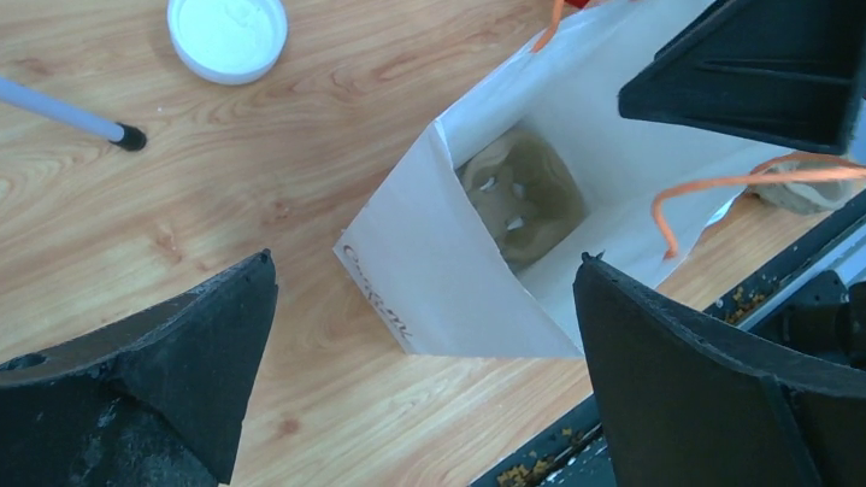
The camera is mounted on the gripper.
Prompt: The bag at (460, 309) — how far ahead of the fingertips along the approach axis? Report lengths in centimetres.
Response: Roughly 5.1 cm

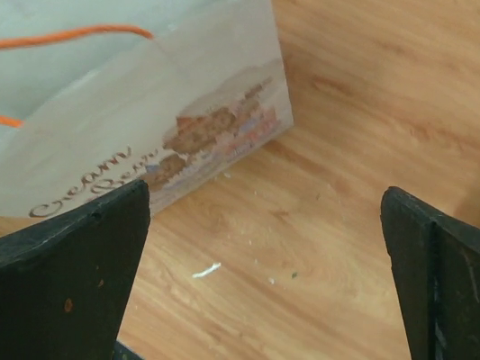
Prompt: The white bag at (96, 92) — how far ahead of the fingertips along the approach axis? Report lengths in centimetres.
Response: Roughly 6.3 cm

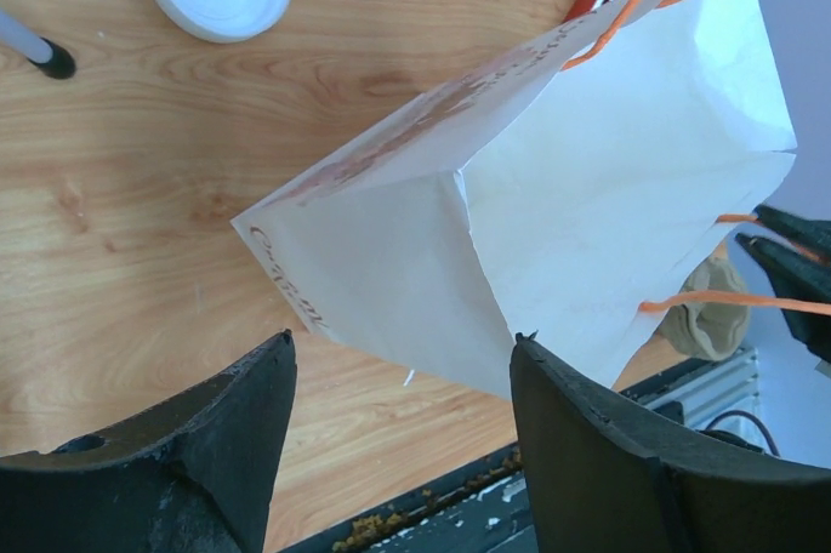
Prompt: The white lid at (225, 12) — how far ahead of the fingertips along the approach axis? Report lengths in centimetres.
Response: Roughly 27.9 cm

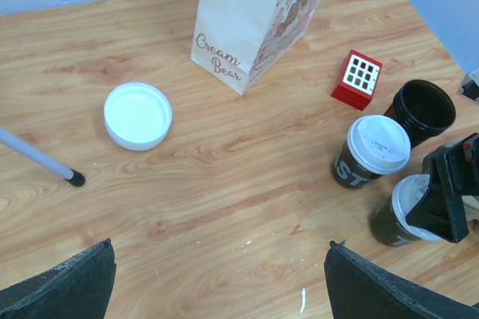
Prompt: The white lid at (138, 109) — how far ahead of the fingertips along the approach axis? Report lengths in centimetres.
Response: Roughly 34.8 cm

